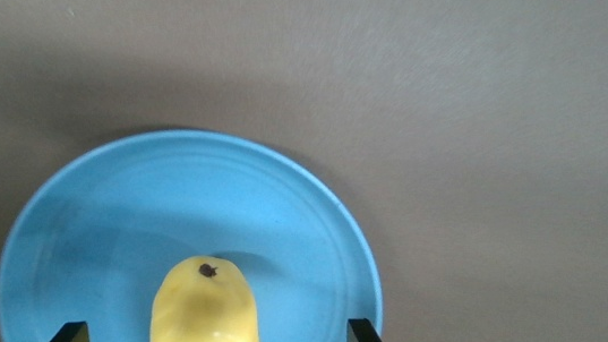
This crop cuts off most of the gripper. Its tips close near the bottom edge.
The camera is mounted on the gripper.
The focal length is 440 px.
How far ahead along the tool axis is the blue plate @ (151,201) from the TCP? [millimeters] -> 66
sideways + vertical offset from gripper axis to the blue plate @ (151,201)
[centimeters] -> left by 3.9; up by 3.9
